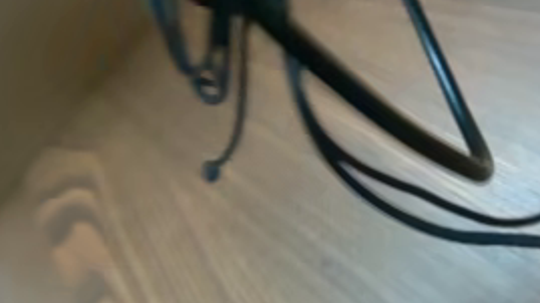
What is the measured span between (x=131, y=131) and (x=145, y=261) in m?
0.197

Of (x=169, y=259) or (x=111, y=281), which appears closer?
(x=169, y=259)

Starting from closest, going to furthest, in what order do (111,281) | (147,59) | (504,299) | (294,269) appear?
1. (504,299)
2. (294,269)
3. (111,281)
4. (147,59)

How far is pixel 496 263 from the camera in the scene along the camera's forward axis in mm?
358

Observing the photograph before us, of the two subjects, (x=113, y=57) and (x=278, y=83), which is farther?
(x=113, y=57)

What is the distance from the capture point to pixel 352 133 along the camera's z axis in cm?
48.9

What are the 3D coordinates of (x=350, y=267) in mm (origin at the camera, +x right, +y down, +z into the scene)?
(50, 74, 418)

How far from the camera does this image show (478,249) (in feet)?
1.213

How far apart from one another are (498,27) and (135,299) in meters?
0.349

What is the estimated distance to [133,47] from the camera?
83.4 centimetres

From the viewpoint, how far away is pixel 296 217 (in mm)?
474

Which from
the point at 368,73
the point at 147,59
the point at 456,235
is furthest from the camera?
the point at 147,59

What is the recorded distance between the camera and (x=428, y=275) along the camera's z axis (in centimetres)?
38.0

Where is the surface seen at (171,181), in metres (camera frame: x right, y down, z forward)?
(-0.093, 0.028, 0.604)

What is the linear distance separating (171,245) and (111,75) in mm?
357

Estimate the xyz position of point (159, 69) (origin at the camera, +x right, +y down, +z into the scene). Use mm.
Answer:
(-129, -95, 752)

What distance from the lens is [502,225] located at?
37.0cm

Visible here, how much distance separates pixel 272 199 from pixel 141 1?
42.6 centimetres

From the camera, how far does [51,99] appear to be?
815mm

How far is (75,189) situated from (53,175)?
2.98 inches

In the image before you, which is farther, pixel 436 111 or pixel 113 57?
pixel 113 57

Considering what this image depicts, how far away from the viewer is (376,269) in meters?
0.405

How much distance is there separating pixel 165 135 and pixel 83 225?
12.7 centimetres
